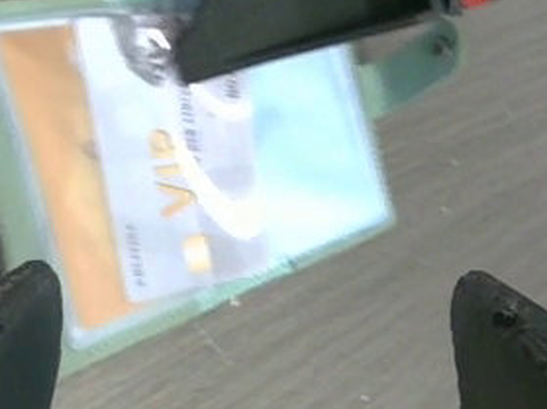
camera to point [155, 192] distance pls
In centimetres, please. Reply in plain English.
It's roughly 25.4 centimeters from the lens.
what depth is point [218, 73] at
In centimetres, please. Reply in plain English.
Approximately 25.8 centimeters.
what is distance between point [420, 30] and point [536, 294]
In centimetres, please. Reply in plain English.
About 14.3 centimeters, straight-line.
